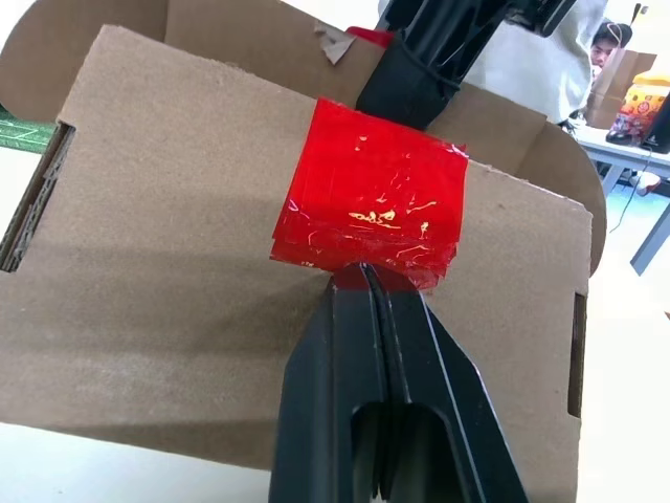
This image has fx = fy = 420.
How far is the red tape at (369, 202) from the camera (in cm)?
10.7
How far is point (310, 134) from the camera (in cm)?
9.9
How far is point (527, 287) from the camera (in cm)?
11.1
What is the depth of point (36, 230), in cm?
8.6
